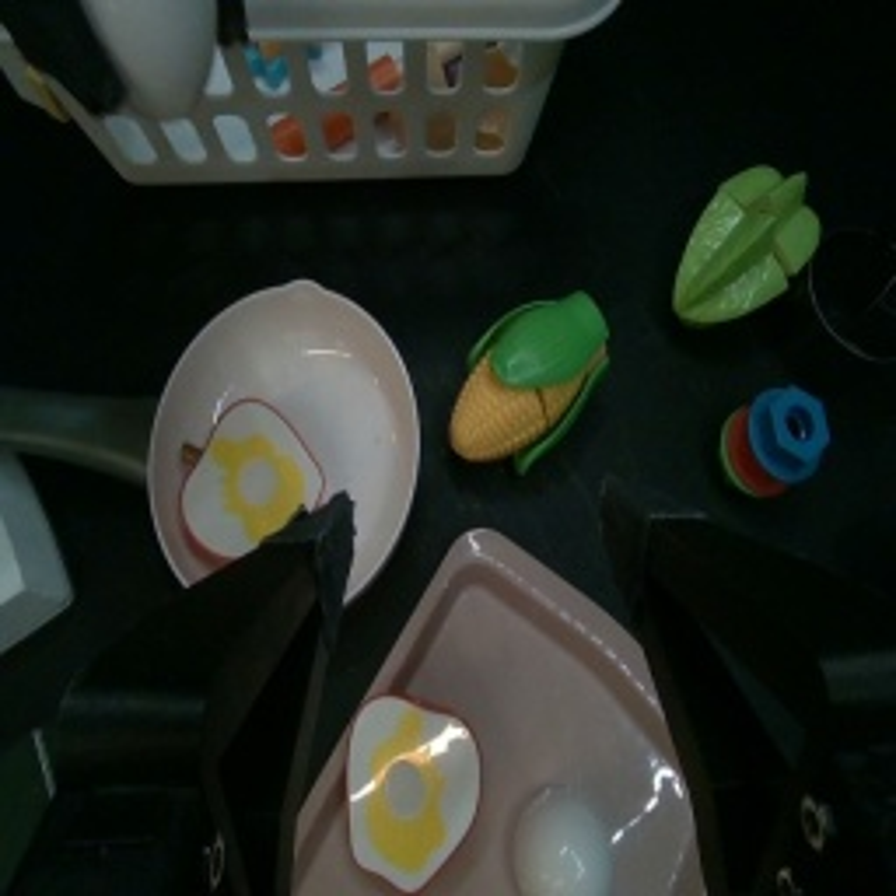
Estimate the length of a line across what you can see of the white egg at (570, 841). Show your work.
Actual size: about 4.1 cm
Edges: (516, 841), (607, 841)
Apparent size = 607 - 516 = 91 px
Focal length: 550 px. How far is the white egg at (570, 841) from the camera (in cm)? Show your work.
Distance = focal length * actual size / apparent size = 550 * 4.1 / 91 = 24.8 cm
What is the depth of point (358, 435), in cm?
29.9
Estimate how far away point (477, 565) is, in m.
0.283
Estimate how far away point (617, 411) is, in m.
0.311
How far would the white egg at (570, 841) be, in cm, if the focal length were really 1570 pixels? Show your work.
Distance = focal length * actual size / apparent size = 1570 * 4.1 / 91 = 70.7 cm
